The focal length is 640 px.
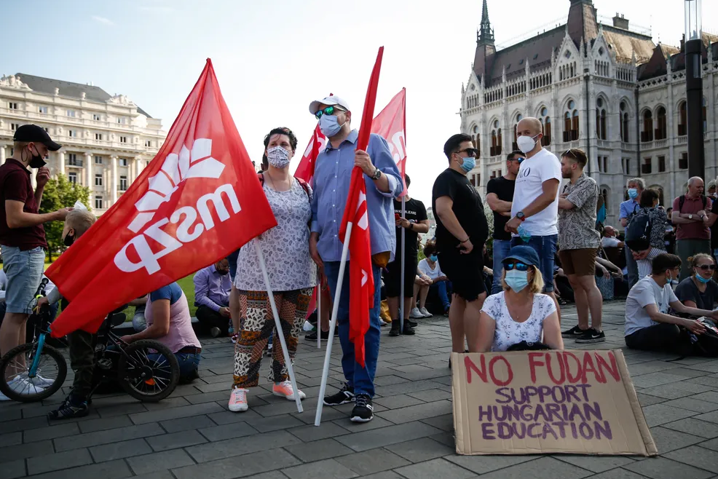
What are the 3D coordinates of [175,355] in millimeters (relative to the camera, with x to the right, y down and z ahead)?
(-1548, 982, 5382)

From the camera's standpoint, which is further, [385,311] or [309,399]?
[385,311]

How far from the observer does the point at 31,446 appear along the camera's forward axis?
3918 millimetres

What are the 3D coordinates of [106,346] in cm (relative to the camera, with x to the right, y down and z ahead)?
(-204, 87, 514)

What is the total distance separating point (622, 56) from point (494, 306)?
76375 millimetres

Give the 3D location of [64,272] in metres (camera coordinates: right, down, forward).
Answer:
(-1.95, 0.22, 4.21)

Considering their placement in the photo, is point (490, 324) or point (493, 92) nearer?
point (490, 324)

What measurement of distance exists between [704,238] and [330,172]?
657 centimetres

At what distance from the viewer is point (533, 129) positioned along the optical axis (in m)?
6.10

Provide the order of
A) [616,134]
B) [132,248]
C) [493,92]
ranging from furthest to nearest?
[493,92]
[616,134]
[132,248]

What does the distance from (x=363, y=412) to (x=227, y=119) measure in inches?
90.7

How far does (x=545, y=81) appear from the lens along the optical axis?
72.2 m

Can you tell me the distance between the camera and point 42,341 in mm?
4989

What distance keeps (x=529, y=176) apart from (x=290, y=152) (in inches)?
94.9

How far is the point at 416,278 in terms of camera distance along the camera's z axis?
33.1ft

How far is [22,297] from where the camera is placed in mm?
5215

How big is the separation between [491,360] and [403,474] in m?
1.00

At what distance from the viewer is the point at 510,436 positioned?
360 centimetres

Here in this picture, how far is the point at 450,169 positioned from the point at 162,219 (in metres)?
2.51

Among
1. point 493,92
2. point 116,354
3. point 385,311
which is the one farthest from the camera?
point 493,92

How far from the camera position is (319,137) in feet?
27.4

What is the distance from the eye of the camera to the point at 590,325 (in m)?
7.64

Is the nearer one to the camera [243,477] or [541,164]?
[243,477]
